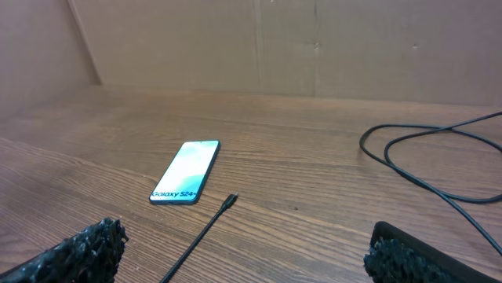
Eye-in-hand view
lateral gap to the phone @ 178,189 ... left 10.6 cm
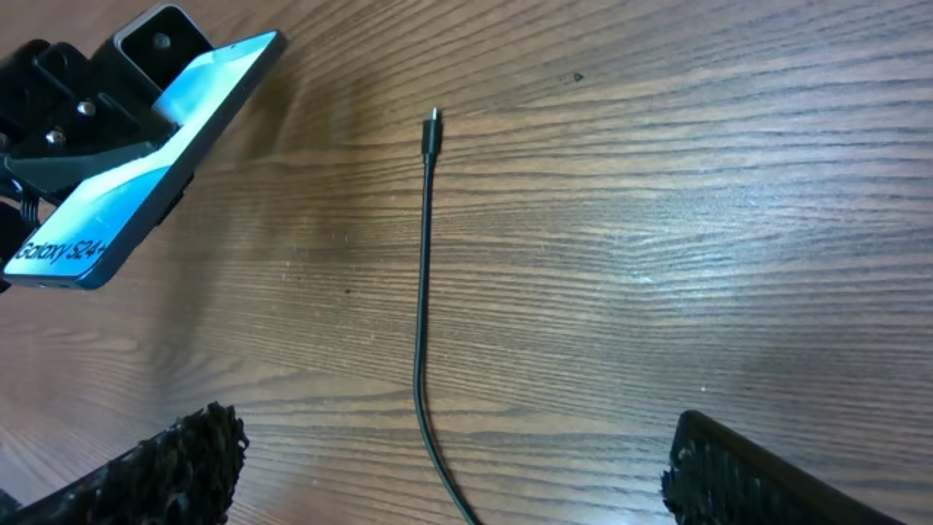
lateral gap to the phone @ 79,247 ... left 15.4 cm
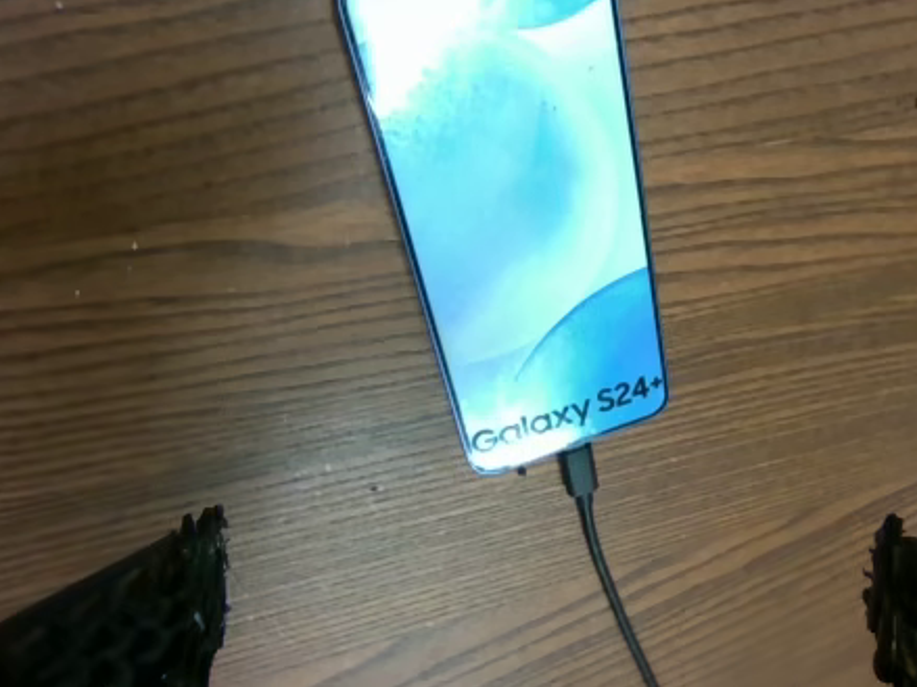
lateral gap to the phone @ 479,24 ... left 1.9 cm
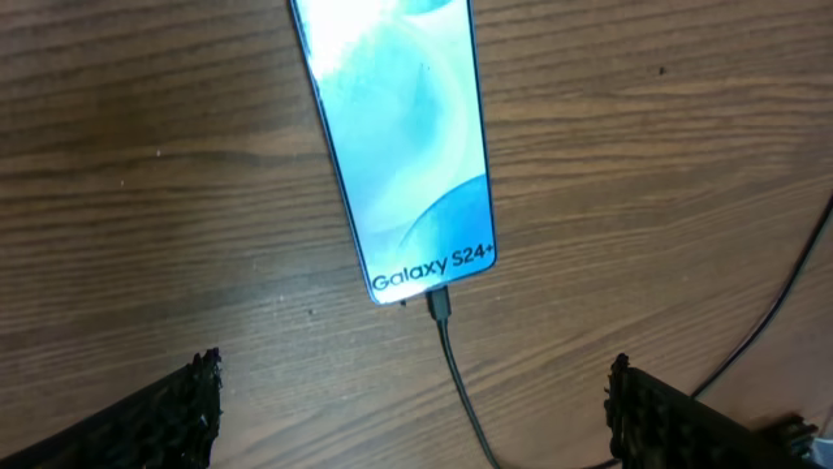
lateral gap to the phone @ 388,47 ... left 1.2 cm
